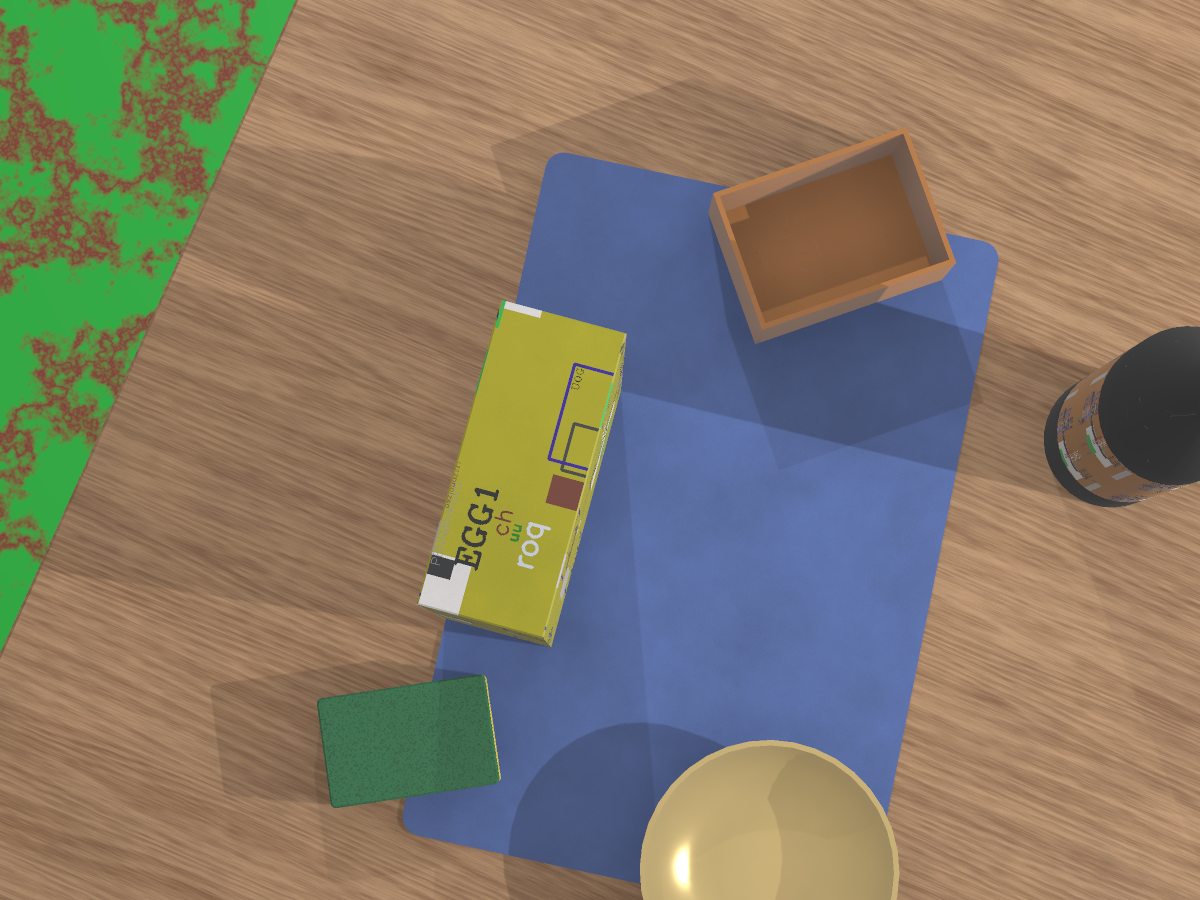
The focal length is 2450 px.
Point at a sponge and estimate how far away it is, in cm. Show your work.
Position in the image: (408, 741)
Edge pixels: (324, 753), (493, 728)
Span in pixels = √((493 - 324)² + (753 - 728)²) = 171 px
Actual span ≈ 9.4 cm
Depth = focal length · actual span / span in pixels = 2450 · 9.4 / 171 = 134.7 cm
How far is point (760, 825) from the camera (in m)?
1.364
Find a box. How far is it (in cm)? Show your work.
Position in the image: (525, 474)
Edge pixels: (483, 628), (567, 318)
Span in pixels = √((567 - 483)² + (628 - 318)²) = 321 px
Actual span ≈ 15.3 cm
Depth = focal length · actual span / span in pixels = 2450 · 15.3 / 321 = 116.8 cm
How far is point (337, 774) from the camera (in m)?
1.345
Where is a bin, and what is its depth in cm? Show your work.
Position in the image: (831, 235)
Edge pixels: (729, 270), (932, 200)
Span in pixels = √((932 - 729)² + (270 - 200)²) = 215 px
Actual span ≈ 11.9 cm
Depth = focal length · actual span / span in pixels = 2450 · 11.9 / 215 = 135.6 cm
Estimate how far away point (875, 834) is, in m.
1.345
